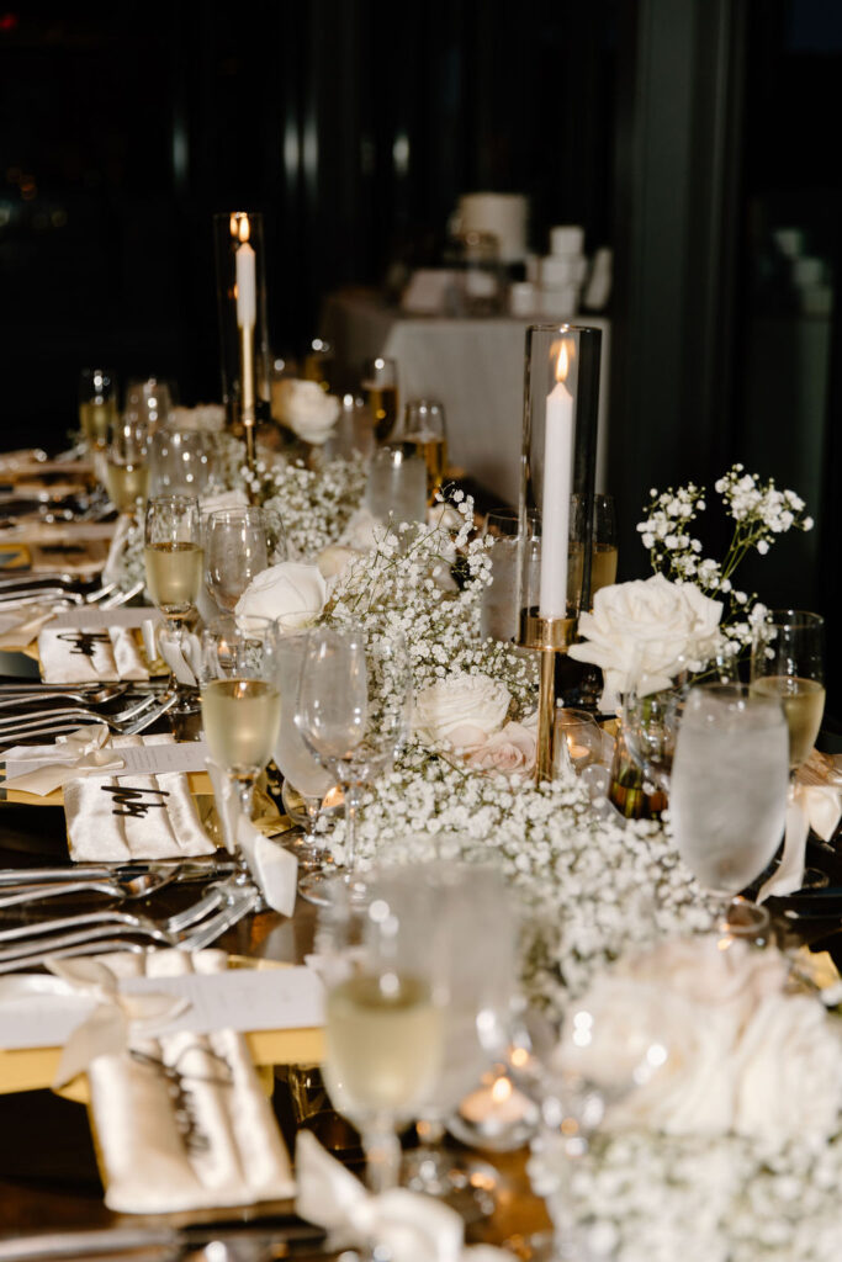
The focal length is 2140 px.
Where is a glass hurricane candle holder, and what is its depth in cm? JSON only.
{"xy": [554, 498], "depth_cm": 153.5}
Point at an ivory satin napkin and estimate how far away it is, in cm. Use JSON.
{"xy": [169, 1097], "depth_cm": 125.3}
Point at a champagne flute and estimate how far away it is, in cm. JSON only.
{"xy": [381, 1016], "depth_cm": 108.1}
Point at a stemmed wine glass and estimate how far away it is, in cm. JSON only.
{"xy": [460, 998], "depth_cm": 111.1}
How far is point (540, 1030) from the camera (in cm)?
120.1
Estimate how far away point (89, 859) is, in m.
1.535
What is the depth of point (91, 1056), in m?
1.265
